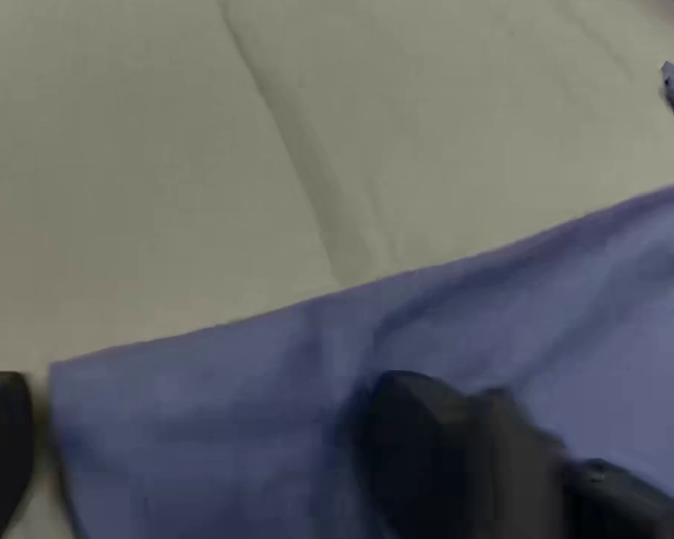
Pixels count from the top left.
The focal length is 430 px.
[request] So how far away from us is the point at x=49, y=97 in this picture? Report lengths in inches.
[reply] 5.3 inches
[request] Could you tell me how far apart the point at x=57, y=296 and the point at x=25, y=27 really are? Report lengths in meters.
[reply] 0.163 meters
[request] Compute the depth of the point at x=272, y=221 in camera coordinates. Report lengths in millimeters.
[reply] 136 millimeters
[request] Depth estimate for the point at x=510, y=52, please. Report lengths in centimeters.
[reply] 24.6 centimeters
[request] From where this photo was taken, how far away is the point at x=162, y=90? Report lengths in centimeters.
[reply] 15.2 centimeters
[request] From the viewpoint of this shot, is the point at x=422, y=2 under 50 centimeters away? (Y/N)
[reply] Y
